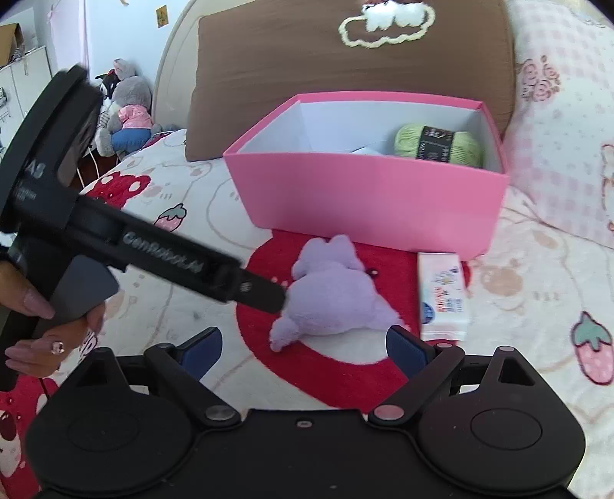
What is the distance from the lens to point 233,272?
13.6 centimetres

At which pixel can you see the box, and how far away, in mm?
(368, 199), 258 mm

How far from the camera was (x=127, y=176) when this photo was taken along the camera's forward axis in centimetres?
56.9

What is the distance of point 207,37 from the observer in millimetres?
467

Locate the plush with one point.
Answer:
(337, 292)

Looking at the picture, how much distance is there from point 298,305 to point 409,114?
12.40 inches

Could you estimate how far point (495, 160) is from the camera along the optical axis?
0.22 metres

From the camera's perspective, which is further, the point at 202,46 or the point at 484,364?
the point at 202,46

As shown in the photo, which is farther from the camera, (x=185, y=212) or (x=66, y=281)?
(x=185, y=212)

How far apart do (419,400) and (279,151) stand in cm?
38.8

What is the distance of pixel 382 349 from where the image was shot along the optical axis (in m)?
0.22

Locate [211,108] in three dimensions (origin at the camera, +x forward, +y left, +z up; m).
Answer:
(0.481, 0.182, 0.312)

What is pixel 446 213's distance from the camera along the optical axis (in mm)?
230

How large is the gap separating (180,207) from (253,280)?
0.35 meters

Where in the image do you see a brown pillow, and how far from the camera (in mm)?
[345,70], 357 mm

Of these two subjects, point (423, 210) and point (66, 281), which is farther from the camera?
point (423, 210)

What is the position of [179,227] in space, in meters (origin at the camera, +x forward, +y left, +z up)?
(0.401, 0.188, 0.058)

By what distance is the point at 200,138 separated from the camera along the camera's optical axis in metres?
0.52

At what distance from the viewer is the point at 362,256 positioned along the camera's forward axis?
0.29 metres

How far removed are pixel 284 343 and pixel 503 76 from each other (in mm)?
449
